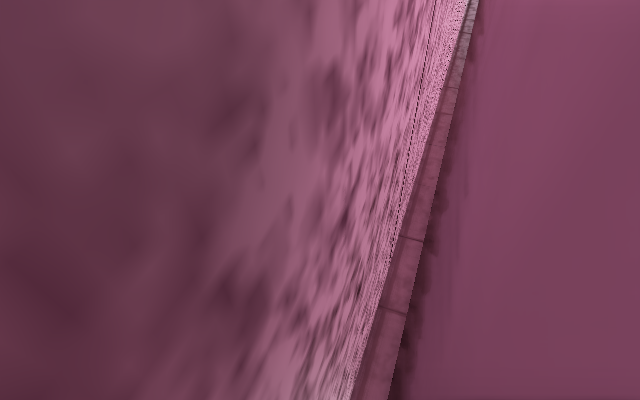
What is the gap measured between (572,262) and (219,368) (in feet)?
0.48

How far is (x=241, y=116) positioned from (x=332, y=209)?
16.8 cm

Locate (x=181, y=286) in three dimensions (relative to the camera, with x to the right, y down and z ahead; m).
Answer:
(-0.047, 0.029, 0.117)

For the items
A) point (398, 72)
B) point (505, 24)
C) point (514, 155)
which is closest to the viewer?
point (514, 155)

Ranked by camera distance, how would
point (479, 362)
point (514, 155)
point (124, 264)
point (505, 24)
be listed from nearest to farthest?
1. point (124, 264)
2. point (479, 362)
3. point (514, 155)
4. point (505, 24)

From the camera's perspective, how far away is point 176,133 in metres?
0.10

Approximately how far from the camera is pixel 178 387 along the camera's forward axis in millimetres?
130

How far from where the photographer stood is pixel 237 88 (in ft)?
0.40

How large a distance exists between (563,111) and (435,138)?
1.88 meters

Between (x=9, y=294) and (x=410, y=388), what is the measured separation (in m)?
0.37

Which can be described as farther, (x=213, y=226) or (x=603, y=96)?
(x=213, y=226)

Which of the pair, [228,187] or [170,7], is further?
[228,187]

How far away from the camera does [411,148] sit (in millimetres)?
958

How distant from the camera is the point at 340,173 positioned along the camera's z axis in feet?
0.93

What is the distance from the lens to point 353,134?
0.29 meters

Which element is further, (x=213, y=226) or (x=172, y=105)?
(x=213, y=226)

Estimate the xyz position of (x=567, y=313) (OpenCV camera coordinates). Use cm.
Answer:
(4.7, 2.2, 6.7)

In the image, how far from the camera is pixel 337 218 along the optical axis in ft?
1.02

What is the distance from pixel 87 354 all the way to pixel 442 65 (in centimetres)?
169.8

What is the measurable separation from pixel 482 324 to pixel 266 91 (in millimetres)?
122

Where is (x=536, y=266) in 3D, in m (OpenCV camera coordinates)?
(0.055, 0.017, 0.089)

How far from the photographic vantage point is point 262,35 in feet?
0.42

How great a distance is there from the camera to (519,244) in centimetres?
10.8
